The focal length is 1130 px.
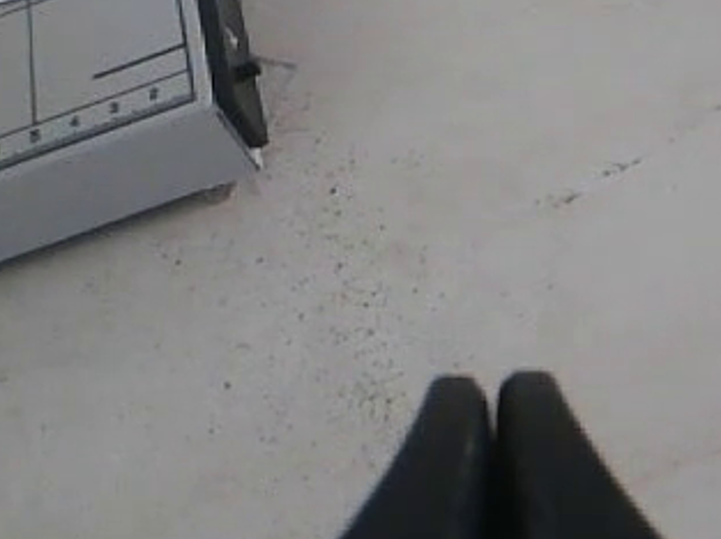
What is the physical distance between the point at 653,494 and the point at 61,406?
0.146 m

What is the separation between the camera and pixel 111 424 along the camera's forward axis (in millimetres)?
289

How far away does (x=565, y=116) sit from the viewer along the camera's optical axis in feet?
0.936

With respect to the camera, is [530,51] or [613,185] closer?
[613,185]

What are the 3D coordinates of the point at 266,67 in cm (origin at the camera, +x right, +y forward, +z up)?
(-2.7, 32.4, 5.7)

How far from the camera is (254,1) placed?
1.106 ft

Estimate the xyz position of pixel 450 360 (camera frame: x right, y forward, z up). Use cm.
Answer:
(2.1, 26.7, -2.1)

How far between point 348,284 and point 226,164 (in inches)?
1.79

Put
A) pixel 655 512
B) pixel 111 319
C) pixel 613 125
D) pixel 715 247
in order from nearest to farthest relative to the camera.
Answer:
pixel 655 512
pixel 715 247
pixel 613 125
pixel 111 319

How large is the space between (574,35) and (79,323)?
0.149 metres

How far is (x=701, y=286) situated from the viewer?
0.253 m

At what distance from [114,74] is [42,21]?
3.2cm

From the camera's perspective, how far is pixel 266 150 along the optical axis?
1.020 feet

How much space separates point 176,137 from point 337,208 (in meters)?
0.044

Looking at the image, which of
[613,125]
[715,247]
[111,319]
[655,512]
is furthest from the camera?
[111,319]

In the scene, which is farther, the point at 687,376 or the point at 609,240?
the point at 609,240

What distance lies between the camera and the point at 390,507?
0.299 feet

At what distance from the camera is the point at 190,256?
0.996 feet

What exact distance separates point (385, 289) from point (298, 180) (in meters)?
0.043

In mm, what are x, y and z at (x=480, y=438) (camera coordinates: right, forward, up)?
(11, 101, -15)

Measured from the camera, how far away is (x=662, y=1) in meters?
0.291

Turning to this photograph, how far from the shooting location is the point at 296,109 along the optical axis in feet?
1.030
